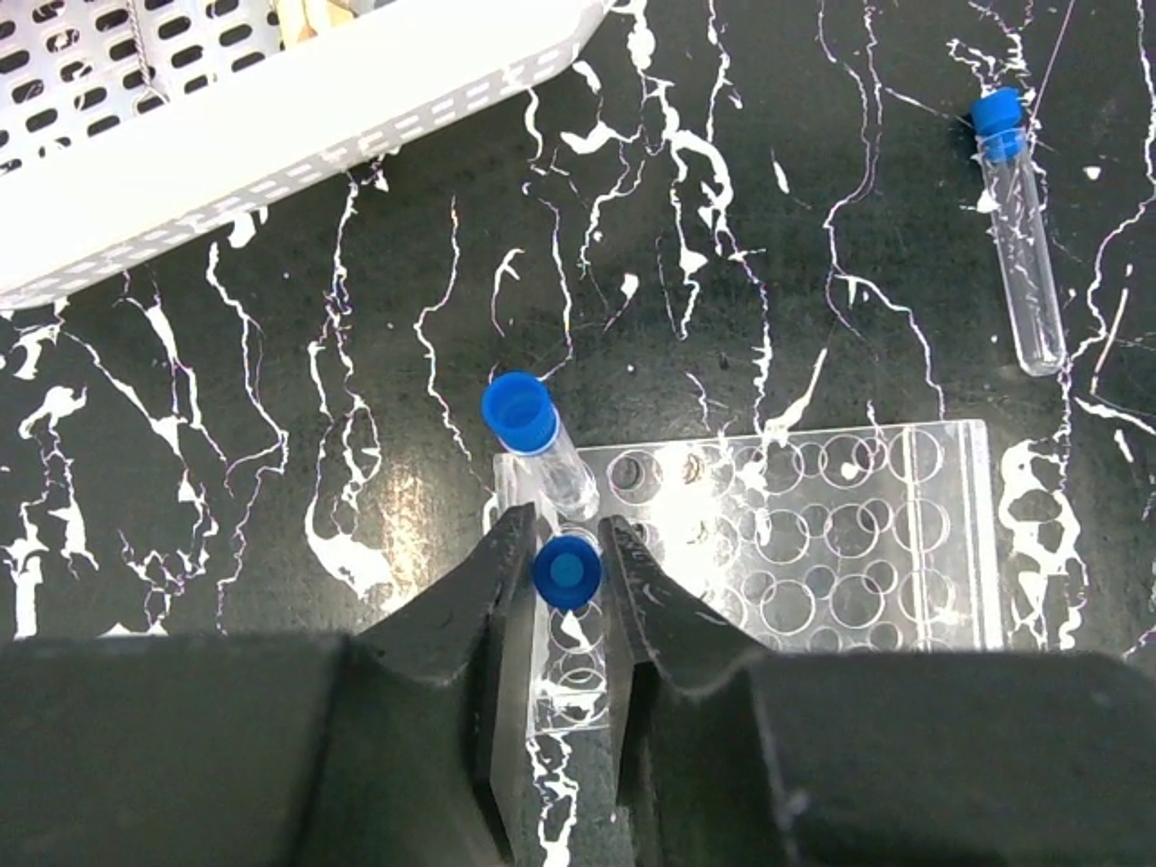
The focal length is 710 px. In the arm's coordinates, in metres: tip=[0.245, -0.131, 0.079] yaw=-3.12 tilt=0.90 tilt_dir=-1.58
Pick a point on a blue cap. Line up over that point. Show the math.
Blue cap: at (519, 414)
Where the gripper would land: (571, 531)
Offset right in the picture ≈ -0.011 m
Offset up in the picture ≈ 0.023 m
Picture right, in the arm's axes = (cos(yaw), sin(yaw)) = (cos(-3.12), sin(-3.12)) = (-1.000, -0.022)
Picture up, in the arm's axes = (-sin(yaw), cos(yaw)) = (0.022, -1.000)
Move = offset right × picture right + offset up × picture up = -0.011 × (-1.000, -0.022) + 0.023 × (0.022, -1.000) = (0.012, -0.023) m
Target = tip + move = (0.245, -0.131) + (0.012, -0.023) = (0.257, -0.154) m
Distance to move = √(0.012² + (-0.023)²) = 0.026 m
Already lined up (within 0.02 m)? 0.026 ≥ 0.02, so no
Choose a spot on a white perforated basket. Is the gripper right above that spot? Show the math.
White perforated basket: at (121, 167)
Where the gripper would land: (571, 531)
Offset right in the picture ≈ -0.074 m
Offset up in the picture ≈ 0.061 m
Picture right, in the arm's axes = (cos(yaw), sin(yaw)) = (cos(-3.12), sin(-3.12)) = (-1.000, -0.022)
Picture up, in the arm's axes = (-sin(yaw), cos(yaw)) = (0.022, -1.000)
Move = offset right × picture right + offset up × picture up = -0.074 × (-1.000, -0.022) + 0.061 × (0.022, -1.000) = (0.075, -0.059) m
Target = tip + move = (0.245, -0.131) + (0.075, -0.059) = (0.320, -0.190) m
Distance to move = √(0.075² + (-0.059)²) = 0.095 m
Lined up (within 0.02 m)? 0.095 ≥ 0.02, so no
